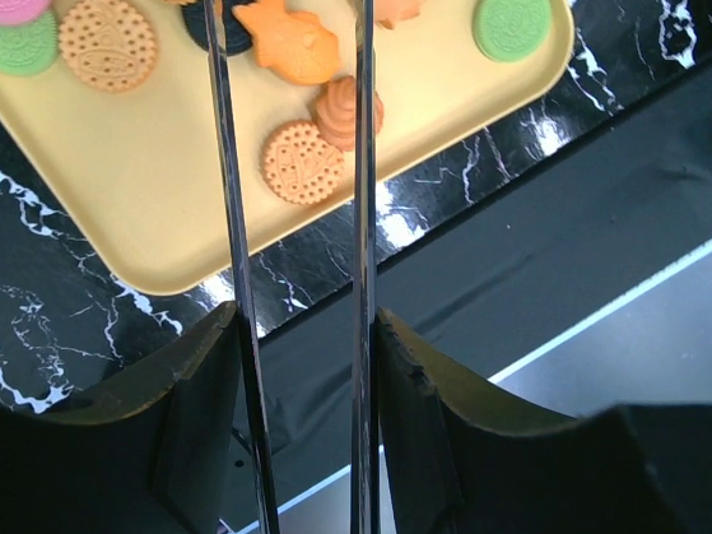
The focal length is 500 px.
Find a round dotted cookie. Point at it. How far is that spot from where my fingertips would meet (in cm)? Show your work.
Where the fingertips would meet: pixel (307, 314), depth ≈ 14.9 cm
Round dotted cookie: pixel (110, 47), depth ≈ 25.5 cm
Ahead = object depth - fingertip depth = 25.5 - 14.9 = 10.6 cm
Right of the fingertips ≈ -10.3 cm
Down from the fingertips ≈ -12.3 cm
Distance = √(ahead² + right² + down²) = √(10.6² + (-10.3)² + (-12.3)²) = 19.2 cm
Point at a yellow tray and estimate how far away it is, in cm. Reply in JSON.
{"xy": [129, 161], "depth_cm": 28.3}
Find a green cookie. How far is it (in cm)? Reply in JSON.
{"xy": [15, 50], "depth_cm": 25.0}
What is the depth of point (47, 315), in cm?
30.7
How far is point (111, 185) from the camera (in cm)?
28.6
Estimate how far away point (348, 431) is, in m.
0.364
